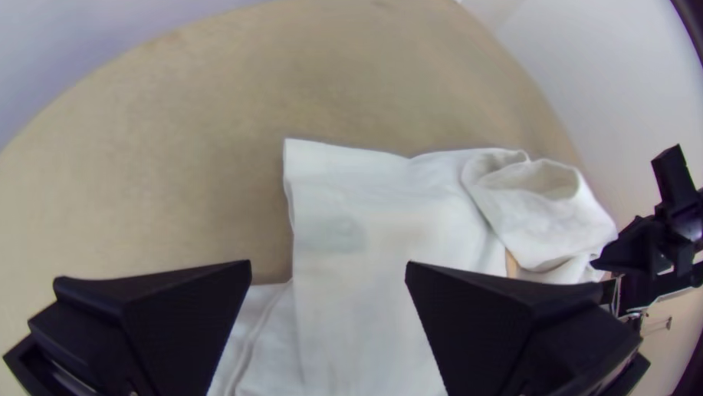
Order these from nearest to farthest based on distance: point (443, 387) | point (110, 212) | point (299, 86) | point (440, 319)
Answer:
1. point (440, 319)
2. point (110, 212)
3. point (443, 387)
4. point (299, 86)

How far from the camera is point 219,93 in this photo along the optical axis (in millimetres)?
187

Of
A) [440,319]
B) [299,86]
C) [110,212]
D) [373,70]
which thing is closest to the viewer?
[440,319]

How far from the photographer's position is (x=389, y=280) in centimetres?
18.0

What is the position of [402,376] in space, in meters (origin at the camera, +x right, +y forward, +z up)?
(0.039, 0.155, -0.126)

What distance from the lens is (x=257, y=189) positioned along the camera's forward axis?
0.174 meters

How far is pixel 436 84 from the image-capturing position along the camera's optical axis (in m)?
0.283

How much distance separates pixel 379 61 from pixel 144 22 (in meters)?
0.302

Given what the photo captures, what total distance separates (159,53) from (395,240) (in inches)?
10.96

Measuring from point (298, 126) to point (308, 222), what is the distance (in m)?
0.079

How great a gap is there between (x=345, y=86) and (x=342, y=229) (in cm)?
13.5

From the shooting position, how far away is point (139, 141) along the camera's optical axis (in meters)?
0.151

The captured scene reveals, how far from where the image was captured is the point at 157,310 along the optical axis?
0.044 metres

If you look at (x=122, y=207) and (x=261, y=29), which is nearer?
(x=122, y=207)

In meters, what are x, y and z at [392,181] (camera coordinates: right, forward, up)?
(0.033, 0.208, 0.013)

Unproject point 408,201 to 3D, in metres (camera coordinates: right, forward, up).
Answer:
(0.045, 0.205, -0.003)

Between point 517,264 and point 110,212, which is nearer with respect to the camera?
point 110,212

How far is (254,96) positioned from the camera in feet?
0.644

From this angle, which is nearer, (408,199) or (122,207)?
(122,207)

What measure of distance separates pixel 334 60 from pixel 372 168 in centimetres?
12.4

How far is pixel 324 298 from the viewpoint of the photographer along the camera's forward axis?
163 millimetres

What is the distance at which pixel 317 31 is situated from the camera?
24.9 centimetres

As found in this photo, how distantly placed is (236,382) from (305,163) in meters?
0.158
